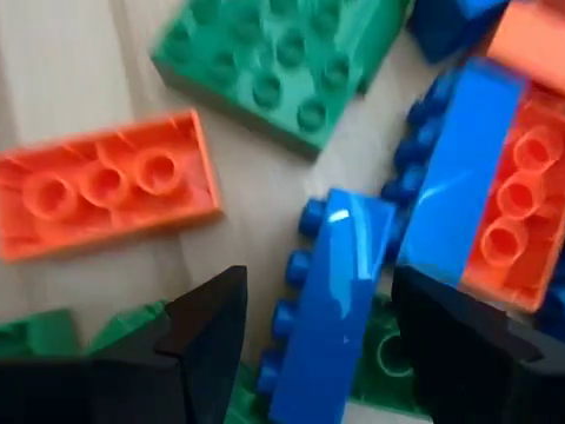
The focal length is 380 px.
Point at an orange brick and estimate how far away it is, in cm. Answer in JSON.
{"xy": [99, 184], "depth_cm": 11.3}
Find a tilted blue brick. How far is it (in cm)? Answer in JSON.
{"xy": [330, 295], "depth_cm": 10.3}
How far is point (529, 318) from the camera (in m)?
0.128
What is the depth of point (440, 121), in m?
0.116
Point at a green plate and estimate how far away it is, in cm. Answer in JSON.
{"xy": [276, 52], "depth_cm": 12.3}
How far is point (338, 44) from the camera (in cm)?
12.6
